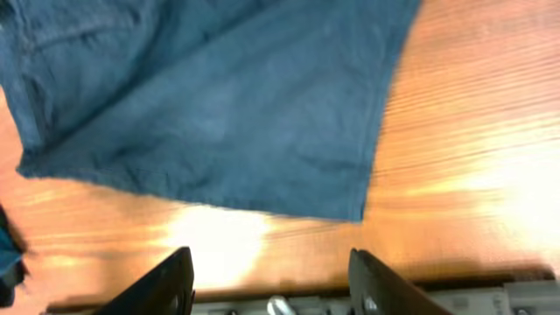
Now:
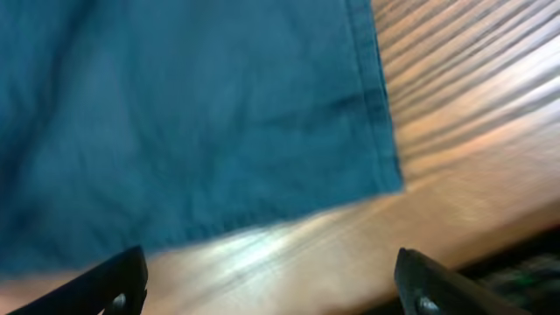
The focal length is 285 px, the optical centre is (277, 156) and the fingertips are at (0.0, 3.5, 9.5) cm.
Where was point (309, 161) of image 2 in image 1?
[315, 187]
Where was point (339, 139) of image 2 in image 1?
[336, 182]
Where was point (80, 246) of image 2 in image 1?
[151, 180]
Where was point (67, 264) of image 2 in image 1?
[136, 189]
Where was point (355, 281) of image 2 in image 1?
[311, 268]
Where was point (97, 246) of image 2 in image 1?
[163, 185]
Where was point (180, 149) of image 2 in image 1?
[246, 150]
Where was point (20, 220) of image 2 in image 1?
[124, 150]
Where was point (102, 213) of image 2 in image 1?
[177, 166]
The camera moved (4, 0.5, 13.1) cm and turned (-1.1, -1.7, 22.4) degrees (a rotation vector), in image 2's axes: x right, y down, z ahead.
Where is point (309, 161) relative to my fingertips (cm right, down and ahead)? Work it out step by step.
In image 1: (315, 187)
Lens distortion: small
Without the rotation = (315, 187) rotated by (1.1, 1.7, -22.4) degrees = (331, 163)
Disparity in x = 331 − 309 = 22 px
Pixels from centre = 331 − 277 = 54 px
Depth = (focal length × move right − pixels from centre × move ahead) / disparity = (285 × 4 − 54 × 13.1) / 22 = (1140 − 707.4) / 22 = 432.6 / 22 = 19.7 cm
Right of the camera = (x − centre x) × depth / focal length = (309 − 277) × 19.7 / 285 = 2.2 cm
Down from the camera = (y − centre y) × depth / focal length = (161 − 156) × 19.7 / 285 = 0.3 cm
Offset = (right, down, depth) − fingertips = (2.2, 0.3, 19.7) − (0.0, 3.5, 9.5) = (2.2, -3.2, 10.2) cm
Would closing now pinch that exact spot? no
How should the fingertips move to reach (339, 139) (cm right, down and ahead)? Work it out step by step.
In image 1: (336, 182)
Lens distortion: small, but the parallax is too slight for a reliable depth
Depth ≈ 18.2 cm
Right of the camera = (x − centre x) × depth / focal length = (339 − 277) × 18.2 / 285 = 4.0 cm
Down from the camera = (y − centre y) × depth / focal length = (139 − 156) × 18.2 / 285 = -1.1 cm
Offset = (right, down, depth) − fingertips = (4.0, -1.1, 18.2) − (0.0, 3.5, 9.5) = (4.0, -4.6, 8.7) cm
Would closing now pinch that exact spot? no
